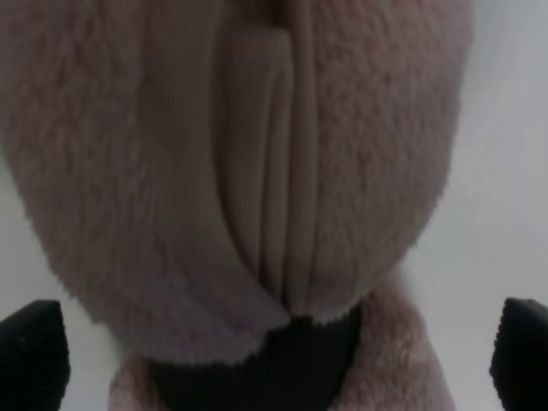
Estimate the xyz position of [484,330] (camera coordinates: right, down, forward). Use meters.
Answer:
(0.075, 0.045, 0.189)

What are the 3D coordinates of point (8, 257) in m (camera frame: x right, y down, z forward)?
(-0.081, 0.015, 0.160)

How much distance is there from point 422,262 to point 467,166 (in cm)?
3.5

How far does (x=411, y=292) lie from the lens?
17.9cm

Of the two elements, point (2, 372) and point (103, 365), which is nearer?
point (2, 372)

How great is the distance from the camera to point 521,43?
0.15m

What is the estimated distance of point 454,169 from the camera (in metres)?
0.16

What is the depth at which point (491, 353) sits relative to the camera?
19.3cm

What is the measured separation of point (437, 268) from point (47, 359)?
12.3cm

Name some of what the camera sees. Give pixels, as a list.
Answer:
- dark band [274,377]

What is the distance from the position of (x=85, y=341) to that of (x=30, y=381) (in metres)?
0.08

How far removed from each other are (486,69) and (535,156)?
33 mm

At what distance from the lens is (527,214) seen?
0.565 feet

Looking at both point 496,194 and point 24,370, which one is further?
point 496,194

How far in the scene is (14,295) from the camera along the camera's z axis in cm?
16.5

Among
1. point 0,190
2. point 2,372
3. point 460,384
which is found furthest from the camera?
point 460,384

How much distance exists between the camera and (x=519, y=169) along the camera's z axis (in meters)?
0.17

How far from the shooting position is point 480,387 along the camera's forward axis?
0.20m
